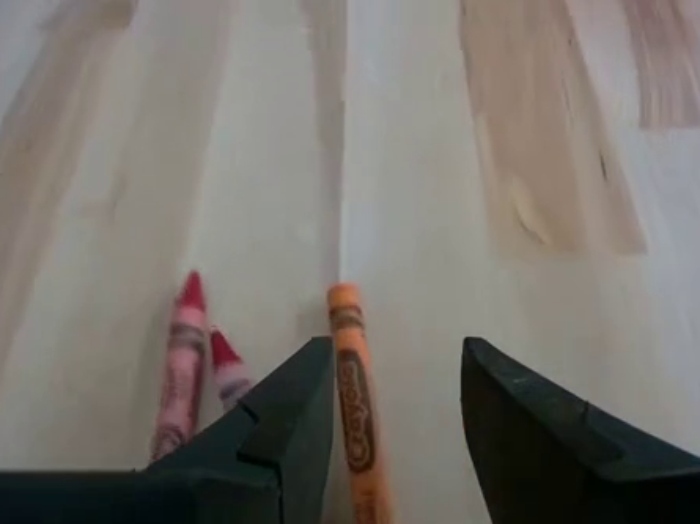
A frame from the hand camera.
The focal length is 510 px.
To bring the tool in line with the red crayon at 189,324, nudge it left.
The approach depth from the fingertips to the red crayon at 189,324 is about 23 mm.
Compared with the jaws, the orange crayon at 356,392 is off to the left.
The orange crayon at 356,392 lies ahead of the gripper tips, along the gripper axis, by 9 mm.
